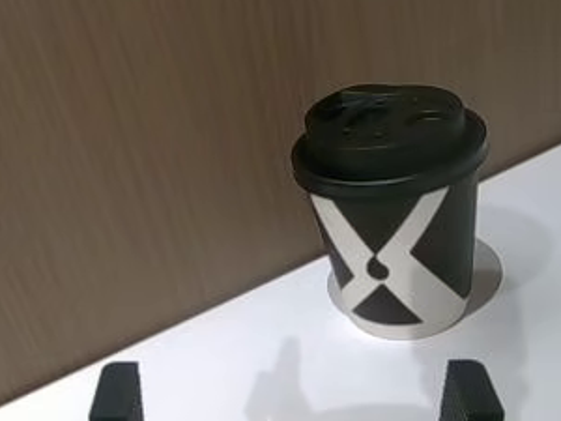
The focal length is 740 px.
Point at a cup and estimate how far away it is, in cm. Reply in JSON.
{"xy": [393, 221], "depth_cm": 31.4}
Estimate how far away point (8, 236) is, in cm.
35.5
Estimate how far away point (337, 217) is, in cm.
32.6
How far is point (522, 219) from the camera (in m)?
0.429
